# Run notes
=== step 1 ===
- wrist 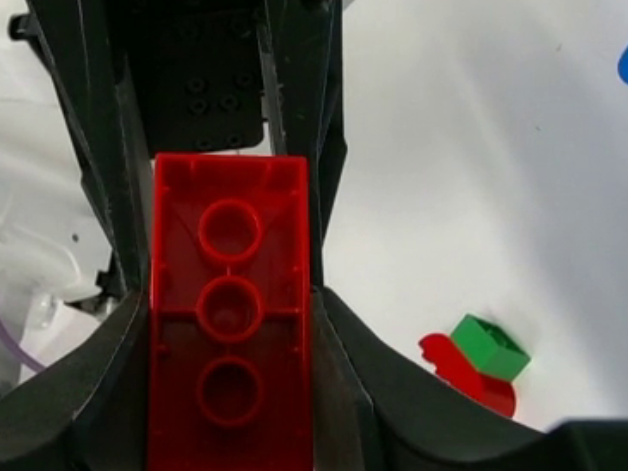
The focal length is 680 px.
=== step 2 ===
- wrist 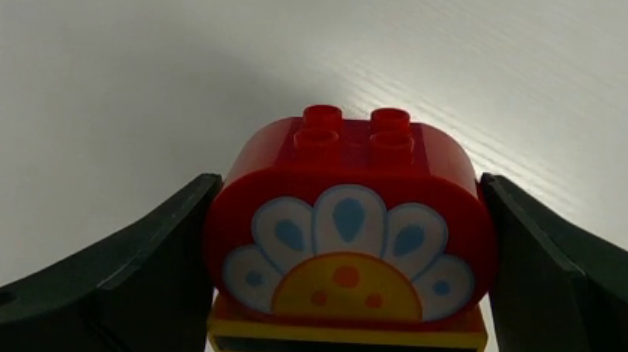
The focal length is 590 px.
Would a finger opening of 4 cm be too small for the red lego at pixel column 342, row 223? Yes.
